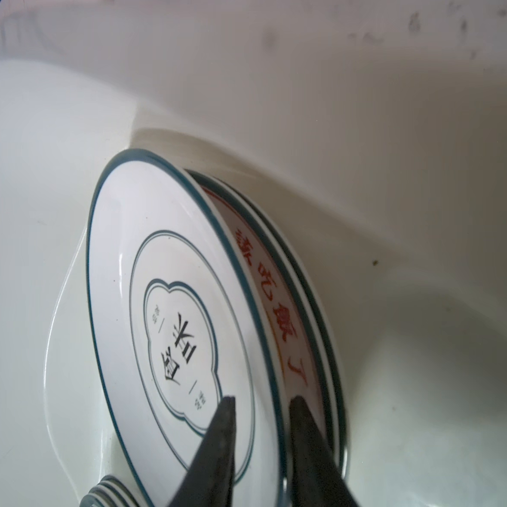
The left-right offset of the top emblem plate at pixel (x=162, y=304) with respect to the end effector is five centimetres to the left.
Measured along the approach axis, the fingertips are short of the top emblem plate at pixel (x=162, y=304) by six centimetres.
